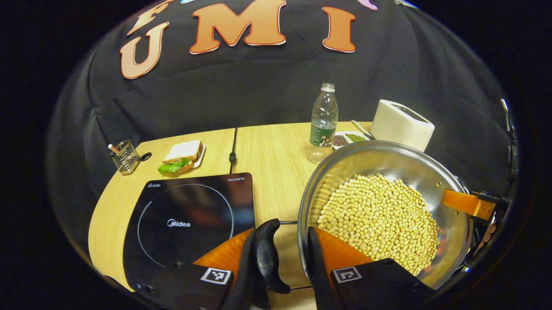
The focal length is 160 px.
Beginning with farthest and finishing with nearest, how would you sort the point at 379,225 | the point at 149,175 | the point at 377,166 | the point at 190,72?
the point at 190,72 > the point at 149,175 > the point at 377,166 > the point at 379,225

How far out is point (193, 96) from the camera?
1.764 ft

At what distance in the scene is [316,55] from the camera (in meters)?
0.480

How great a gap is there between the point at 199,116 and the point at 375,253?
2.426 feet

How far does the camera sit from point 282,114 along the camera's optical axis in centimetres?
66.1

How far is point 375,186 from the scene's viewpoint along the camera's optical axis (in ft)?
0.690

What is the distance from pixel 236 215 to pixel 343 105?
25.19 inches

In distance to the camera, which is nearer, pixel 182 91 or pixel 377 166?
pixel 377 166

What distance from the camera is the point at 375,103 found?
1.910ft

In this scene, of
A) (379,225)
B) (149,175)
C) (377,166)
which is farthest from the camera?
(149,175)

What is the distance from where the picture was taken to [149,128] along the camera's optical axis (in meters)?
0.591

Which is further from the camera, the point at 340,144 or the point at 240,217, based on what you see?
the point at 340,144

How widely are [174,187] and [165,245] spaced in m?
0.152

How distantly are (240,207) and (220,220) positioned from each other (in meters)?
0.042

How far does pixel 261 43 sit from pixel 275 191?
0.559 m

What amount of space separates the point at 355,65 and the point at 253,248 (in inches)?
27.87

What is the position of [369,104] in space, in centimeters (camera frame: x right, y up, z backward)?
(42.4, 26.7, -59.0)

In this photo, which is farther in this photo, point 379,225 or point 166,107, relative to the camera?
point 166,107

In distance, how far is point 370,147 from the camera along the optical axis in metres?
0.206

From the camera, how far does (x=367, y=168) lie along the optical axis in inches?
8.76

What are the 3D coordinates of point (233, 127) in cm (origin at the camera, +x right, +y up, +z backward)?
(-18.7, 14.0, -66.9)

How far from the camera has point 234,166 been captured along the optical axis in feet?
1.353

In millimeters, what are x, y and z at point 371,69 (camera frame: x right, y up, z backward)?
(389, 406, -464)
